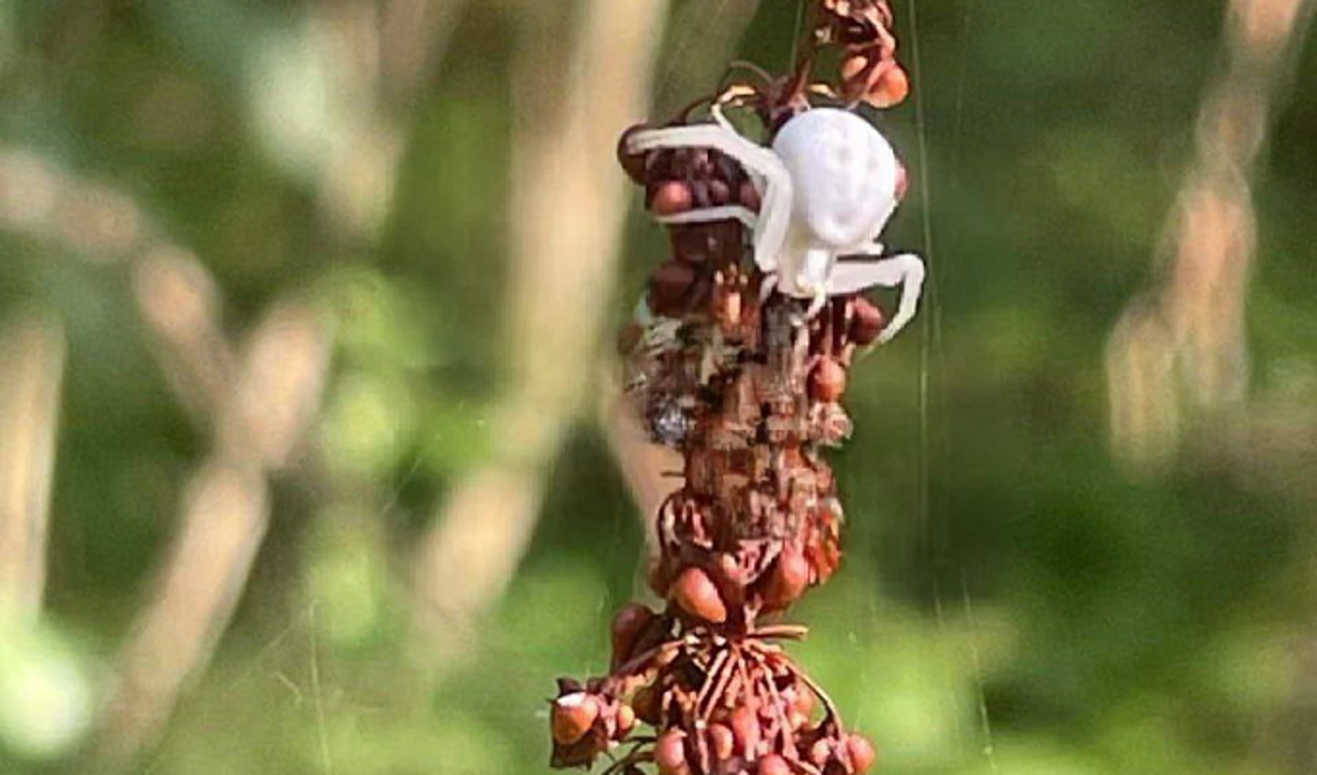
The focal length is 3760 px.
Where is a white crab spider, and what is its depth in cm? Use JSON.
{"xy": [812, 205], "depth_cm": 19.8}
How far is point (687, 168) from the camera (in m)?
0.202
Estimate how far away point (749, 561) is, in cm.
20.0
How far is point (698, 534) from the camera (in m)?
0.202
